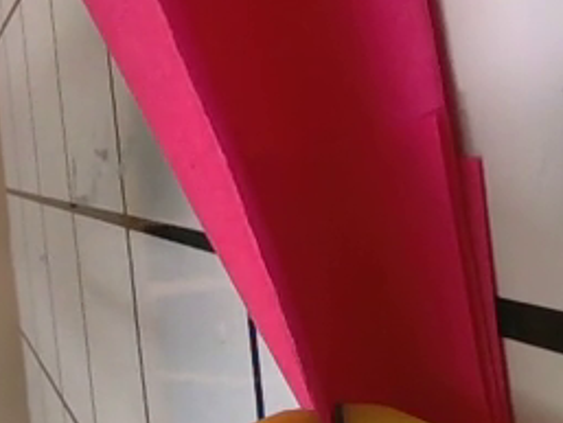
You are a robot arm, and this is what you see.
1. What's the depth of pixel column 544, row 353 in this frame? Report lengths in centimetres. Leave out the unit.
8.0
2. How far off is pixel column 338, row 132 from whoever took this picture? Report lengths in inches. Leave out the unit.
3.5
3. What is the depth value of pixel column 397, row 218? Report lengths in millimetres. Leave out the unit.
89
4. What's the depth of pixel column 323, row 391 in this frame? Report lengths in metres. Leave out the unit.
0.093
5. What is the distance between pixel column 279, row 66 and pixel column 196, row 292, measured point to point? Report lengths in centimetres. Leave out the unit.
10.6
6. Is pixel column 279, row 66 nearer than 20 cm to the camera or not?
yes
